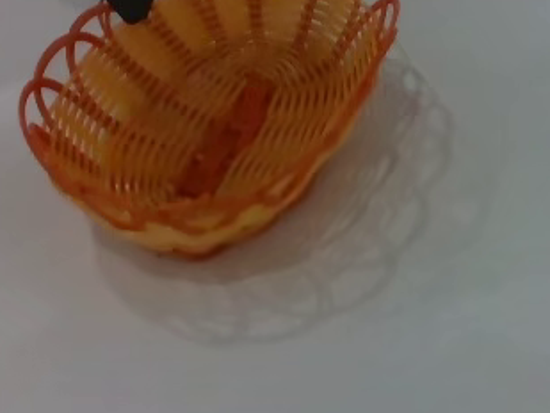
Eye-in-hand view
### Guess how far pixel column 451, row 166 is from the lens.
40.4 centimetres

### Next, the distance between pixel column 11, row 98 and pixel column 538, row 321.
24.7 centimetres

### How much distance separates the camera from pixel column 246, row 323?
35.3 centimetres

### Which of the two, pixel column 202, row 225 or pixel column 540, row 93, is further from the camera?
pixel column 540, row 93

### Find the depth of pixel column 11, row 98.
46.7 centimetres

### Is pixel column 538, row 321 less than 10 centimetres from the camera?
no

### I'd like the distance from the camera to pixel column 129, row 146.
42.3 centimetres

